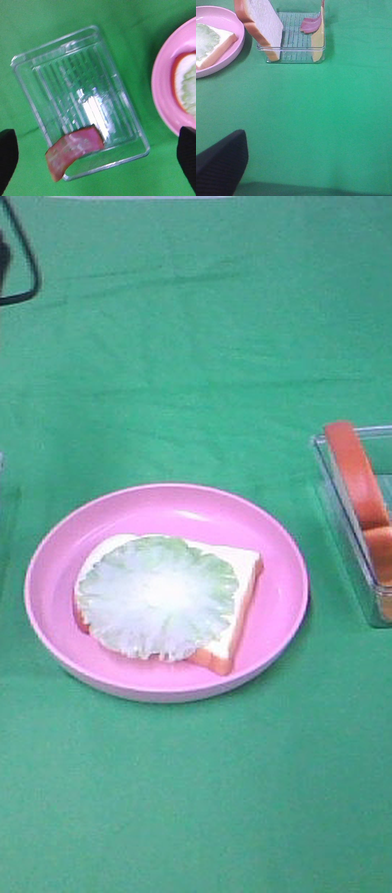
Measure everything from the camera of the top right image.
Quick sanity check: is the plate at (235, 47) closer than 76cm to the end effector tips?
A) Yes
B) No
A)
